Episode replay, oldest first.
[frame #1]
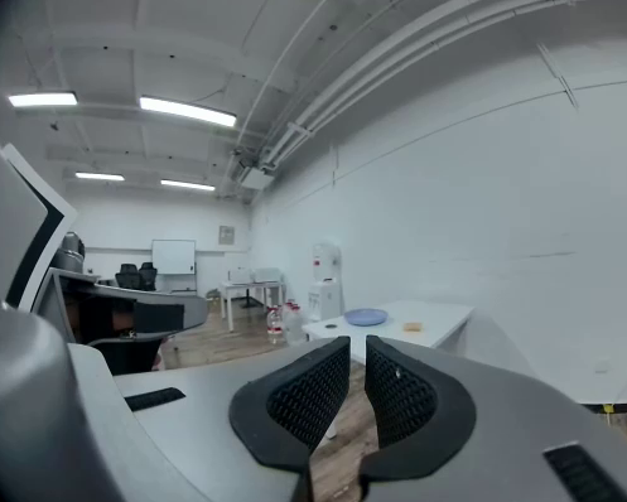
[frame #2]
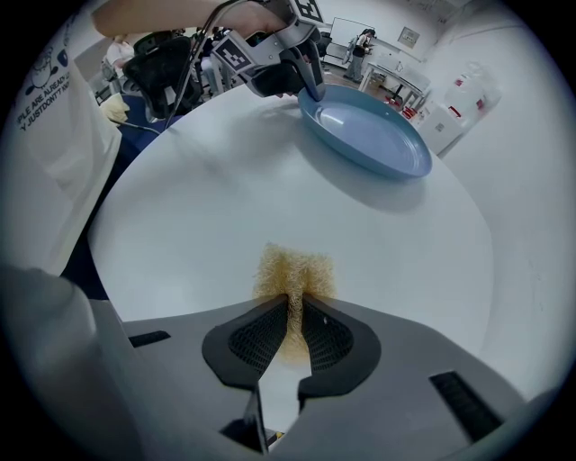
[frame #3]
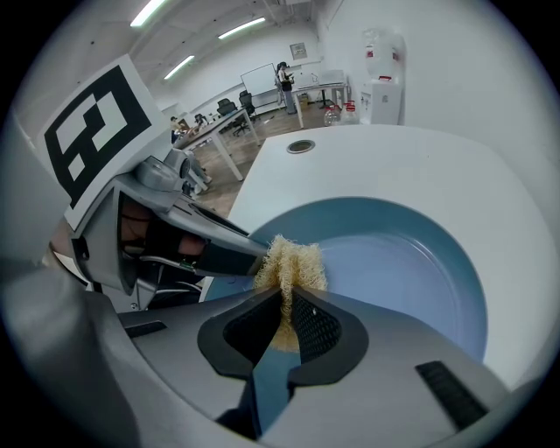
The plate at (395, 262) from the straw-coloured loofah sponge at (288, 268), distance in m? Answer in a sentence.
I get 0.10 meters.

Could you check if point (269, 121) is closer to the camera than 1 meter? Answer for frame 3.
no

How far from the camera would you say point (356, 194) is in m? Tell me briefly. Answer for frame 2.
Estimated at 0.15 meters.

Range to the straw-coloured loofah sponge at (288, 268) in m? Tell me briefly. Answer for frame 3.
0.11 meters from the camera.

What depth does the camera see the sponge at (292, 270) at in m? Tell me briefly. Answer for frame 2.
Somewhere near 0.11 meters.

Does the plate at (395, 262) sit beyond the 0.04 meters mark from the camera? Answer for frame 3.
yes

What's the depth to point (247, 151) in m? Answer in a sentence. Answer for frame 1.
I'd estimate 3.49 meters.

